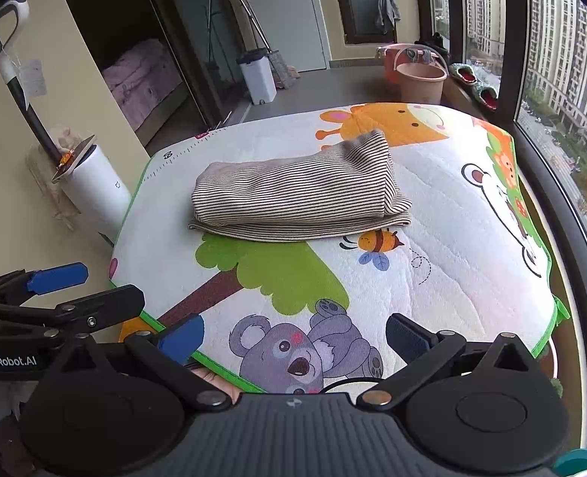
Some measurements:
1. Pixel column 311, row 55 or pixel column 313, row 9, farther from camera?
pixel column 311, row 55
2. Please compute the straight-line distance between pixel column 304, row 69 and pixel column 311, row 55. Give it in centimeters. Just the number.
16
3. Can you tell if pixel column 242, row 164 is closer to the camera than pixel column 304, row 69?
yes
